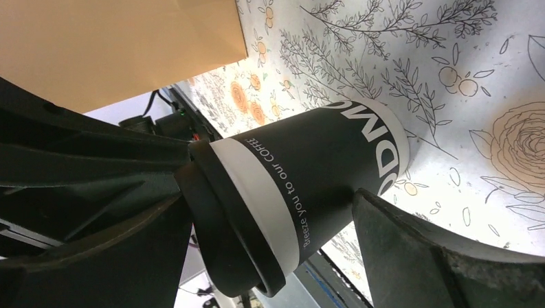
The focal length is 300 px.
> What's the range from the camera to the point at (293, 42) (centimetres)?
22.8 centimetres.
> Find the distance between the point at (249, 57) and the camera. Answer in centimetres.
29.5 centimetres.
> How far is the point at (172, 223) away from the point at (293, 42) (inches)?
6.6 inches.
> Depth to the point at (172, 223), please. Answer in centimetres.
11.6 centimetres.
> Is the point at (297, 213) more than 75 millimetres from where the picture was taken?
Yes.
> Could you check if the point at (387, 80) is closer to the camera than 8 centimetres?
No.
